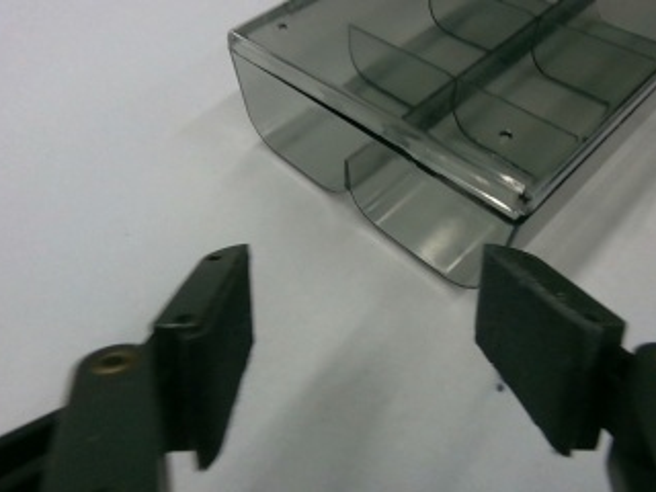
camera depth of point <499, 464> = 5 inches
dist point <247, 384> to point <607, 400> = 4 inches
proximity winner point <189, 214> vs point <21, 113> = point <189, 214>
depth at point <48, 220> = 7 inches
point <285, 234> depth (from camera) = 7 inches
depth of point <247, 384> = 5 inches
